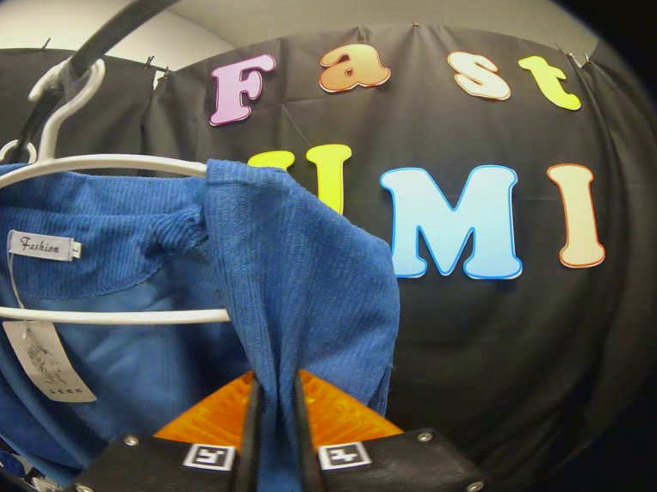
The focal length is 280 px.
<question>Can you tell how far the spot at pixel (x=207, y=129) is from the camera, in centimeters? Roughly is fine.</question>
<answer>Roughly 87 centimeters from the viewpoint.</answer>
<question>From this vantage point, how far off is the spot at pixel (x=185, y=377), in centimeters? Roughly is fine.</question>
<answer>Estimated at 13 centimeters.</answer>
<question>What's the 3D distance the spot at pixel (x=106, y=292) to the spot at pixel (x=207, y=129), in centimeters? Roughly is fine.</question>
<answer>Looks like 96 centimeters.</answer>
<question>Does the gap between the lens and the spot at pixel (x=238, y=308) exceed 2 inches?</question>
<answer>yes</answer>
